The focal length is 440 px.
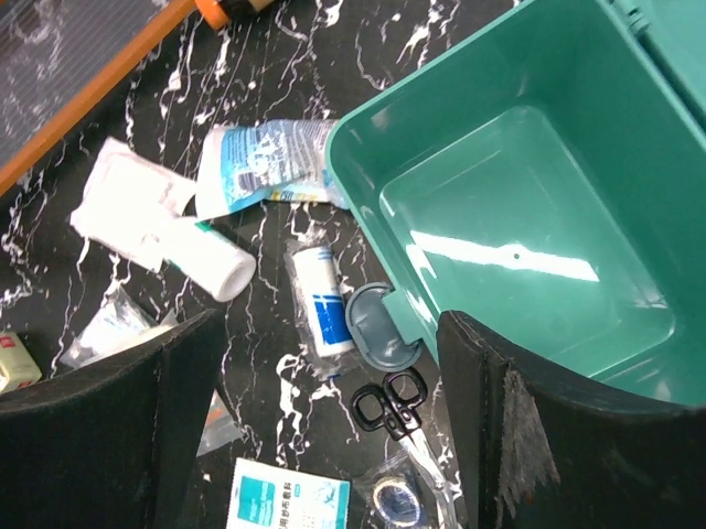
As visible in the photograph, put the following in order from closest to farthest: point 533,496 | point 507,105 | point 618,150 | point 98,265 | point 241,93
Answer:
point 533,496
point 618,150
point 507,105
point 241,93
point 98,265

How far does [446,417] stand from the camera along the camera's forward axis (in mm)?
331

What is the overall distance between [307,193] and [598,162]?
21.5 centimetres

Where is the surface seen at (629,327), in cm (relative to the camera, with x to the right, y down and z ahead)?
(19.3, 4.2, 30.1)

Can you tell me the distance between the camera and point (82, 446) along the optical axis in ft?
0.22

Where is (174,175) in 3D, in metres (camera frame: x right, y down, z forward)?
(-0.162, -0.084, 0.391)

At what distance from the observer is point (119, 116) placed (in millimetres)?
414

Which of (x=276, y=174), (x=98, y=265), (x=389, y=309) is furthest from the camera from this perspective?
(x=98, y=265)

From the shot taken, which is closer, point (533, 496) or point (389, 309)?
point (533, 496)

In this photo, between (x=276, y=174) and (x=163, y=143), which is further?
(x=163, y=143)

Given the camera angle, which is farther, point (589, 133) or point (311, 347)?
point (311, 347)

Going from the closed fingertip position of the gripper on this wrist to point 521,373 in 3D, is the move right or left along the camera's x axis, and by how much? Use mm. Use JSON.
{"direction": "right", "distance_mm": 41}

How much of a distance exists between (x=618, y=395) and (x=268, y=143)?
1.047ft

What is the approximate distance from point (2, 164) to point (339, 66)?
1.166ft

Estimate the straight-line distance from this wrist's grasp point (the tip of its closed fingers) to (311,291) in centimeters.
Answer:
18.1

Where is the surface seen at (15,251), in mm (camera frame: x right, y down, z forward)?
(-342, -17, 434)

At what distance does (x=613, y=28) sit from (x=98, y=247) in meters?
0.43

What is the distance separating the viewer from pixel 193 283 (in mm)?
386

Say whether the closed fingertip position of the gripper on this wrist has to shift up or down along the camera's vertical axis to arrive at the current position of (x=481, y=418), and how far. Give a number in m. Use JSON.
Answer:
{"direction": "down", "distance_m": 0.018}

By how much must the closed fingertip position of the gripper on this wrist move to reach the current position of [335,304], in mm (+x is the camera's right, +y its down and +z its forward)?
(-5, 11, 180)

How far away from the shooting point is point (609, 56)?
23.3cm

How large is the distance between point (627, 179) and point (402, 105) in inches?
6.06

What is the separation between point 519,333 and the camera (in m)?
0.32

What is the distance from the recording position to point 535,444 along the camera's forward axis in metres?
0.07

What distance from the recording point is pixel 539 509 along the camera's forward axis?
0.248 ft

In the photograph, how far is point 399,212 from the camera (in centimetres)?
34.3

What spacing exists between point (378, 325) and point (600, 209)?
180 mm
